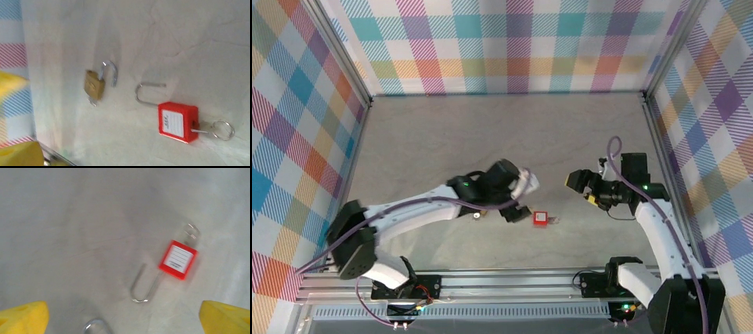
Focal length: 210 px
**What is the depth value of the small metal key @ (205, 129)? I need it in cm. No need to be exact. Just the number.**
24

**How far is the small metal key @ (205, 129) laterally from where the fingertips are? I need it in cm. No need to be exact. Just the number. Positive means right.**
7

